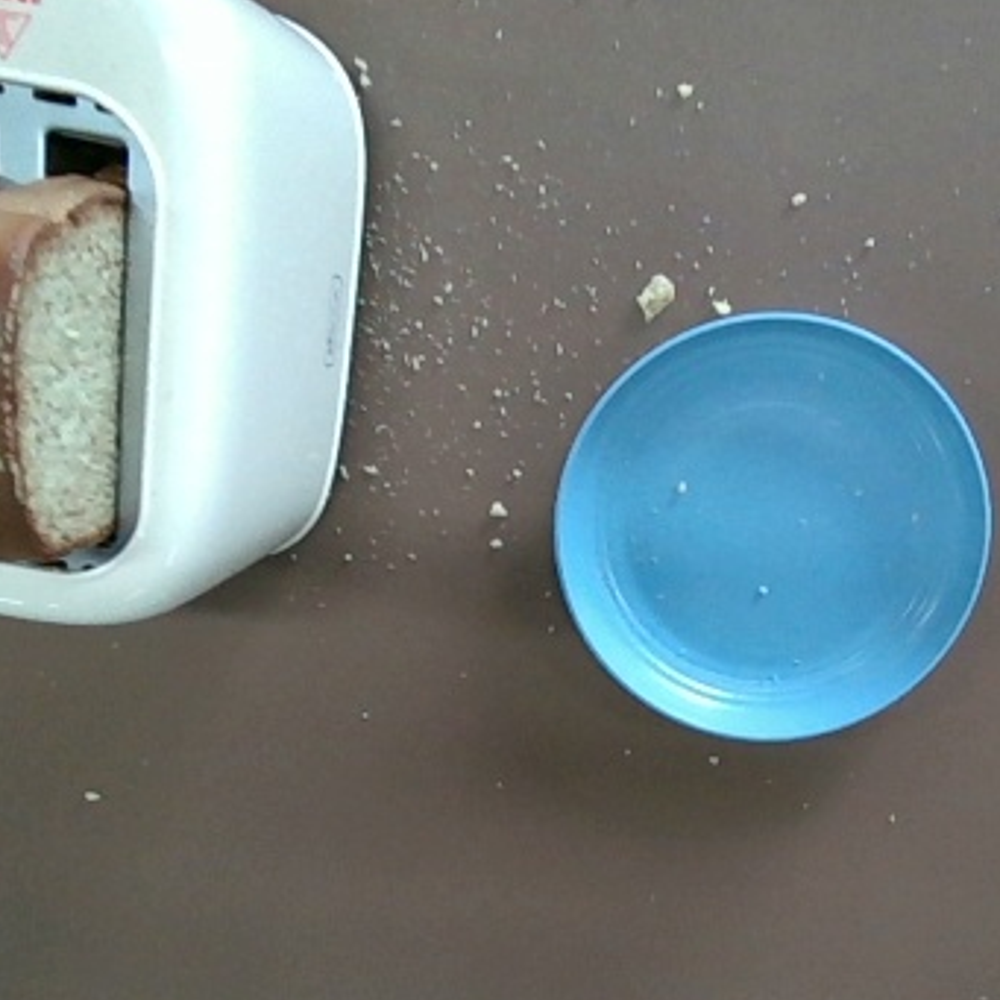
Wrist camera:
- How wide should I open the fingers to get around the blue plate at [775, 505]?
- Around 19.5 cm, I'd say.
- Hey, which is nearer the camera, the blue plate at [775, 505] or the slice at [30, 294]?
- The slice is the nearer one.
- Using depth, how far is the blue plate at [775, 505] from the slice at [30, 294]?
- My estimate is 32.1 cm.
